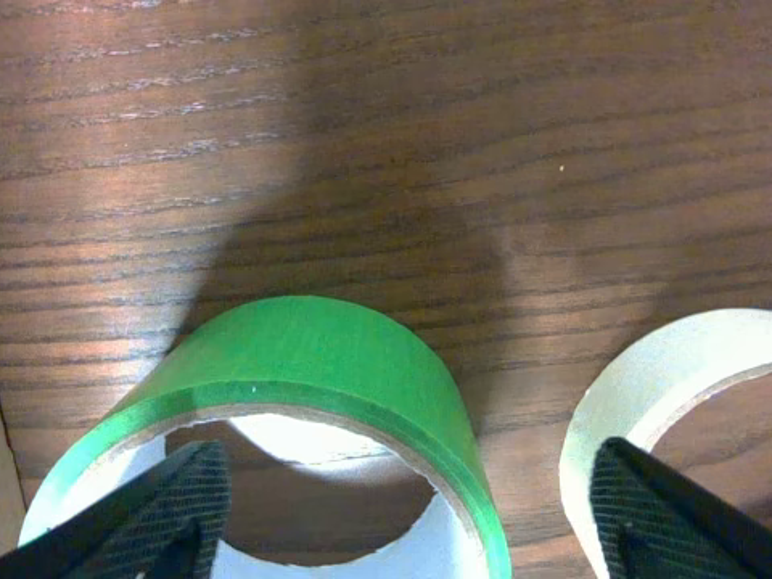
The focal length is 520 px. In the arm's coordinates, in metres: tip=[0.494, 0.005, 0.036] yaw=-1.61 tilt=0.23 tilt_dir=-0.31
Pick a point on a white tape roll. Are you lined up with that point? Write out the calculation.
White tape roll: at (724, 346)
Where the gripper would land: (405, 479)
Gap right in the picture ≈ 0.079 m
Gap up in the picture ≈ 0.014 m
Picture right, in the arm's axes = (cos(yaw), sin(yaw)) = (cos(-1.61), sin(-1.61)) = (-0.039, -0.999)
Picture up, in the arm's axes = (-sin(yaw), cos(yaw)) = (0.999, -0.039)
Move = gap right · picture right + gap up · picture up = 0.079 · (-0.039, -0.999) + 0.014 · (0.999, -0.039) = (0.011, -0.079) m
New position = tip + move = (0.494, 0.005) + (0.011, -0.079) = (0.505, -0.074) m
Length of the move = √(0.011² + (-0.079)²) = 0.080 m
Lined up (within 0.02 m)? 0.080 ≥ 0.02, so no
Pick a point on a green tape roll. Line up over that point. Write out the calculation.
Green tape roll: at (306, 359)
Where the gripper would land: (405, 479)
Gap right in the picture ≈ -0.018 m
Gap up in the picture ≈ 0.020 m
Picture right, in the arm's axes = (cos(yaw), sin(yaw)) = (cos(-1.61), sin(-1.61)) = (-0.039, -0.999)
Picture up, in the arm's axes = (-sin(yaw), cos(yaw)) = (0.999, -0.039)
Move = gap right · picture right + gap up · picture up = -0.018 · (-0.039, -0.999) + 0.020 · (0.999, -0.039) = (0.021, 0.017) m
New position = tip + move = (0.494, 0.005) + (0.021, 0.017) = (0.515, 0.022) m
Length of the move = √(0.021² + 0.017²) = 0.027 m
Lined up before moving (within 0.02 m)? 0.027 ≥ 0.02, so no
